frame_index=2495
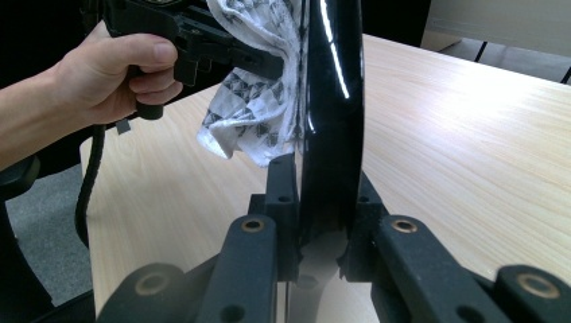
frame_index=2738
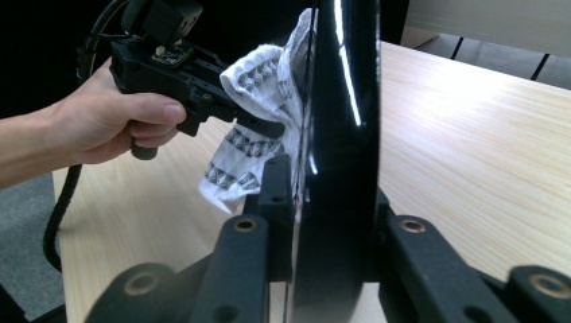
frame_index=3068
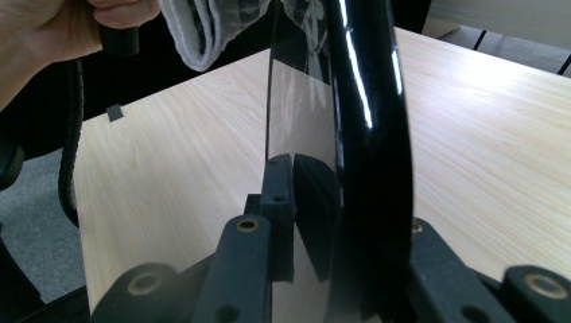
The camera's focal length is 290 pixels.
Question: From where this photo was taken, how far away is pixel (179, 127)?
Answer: 41.4 centimetres

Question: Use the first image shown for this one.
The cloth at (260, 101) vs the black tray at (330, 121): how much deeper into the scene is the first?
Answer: 14.5 centimetres

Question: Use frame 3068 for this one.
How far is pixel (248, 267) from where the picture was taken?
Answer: 6.0 centimetres

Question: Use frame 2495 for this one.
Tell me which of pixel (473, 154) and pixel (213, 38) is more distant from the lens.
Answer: pixel (473, 154)

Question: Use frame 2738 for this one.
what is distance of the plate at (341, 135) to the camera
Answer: 6.3 centimetres

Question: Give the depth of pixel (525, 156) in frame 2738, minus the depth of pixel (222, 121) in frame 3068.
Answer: -10.4 centimetres

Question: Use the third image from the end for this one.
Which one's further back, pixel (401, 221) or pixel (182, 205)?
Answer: pixel (182, 205)

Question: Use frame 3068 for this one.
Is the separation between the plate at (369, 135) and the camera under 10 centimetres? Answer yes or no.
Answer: yes

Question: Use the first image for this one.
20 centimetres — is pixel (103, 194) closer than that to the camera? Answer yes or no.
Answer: no

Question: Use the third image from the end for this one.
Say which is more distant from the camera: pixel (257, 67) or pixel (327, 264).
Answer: pixel (257, 67)

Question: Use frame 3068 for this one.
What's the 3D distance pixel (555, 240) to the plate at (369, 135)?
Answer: 27.3 centimetres

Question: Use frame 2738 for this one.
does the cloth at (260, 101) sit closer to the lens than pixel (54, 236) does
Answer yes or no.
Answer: yes

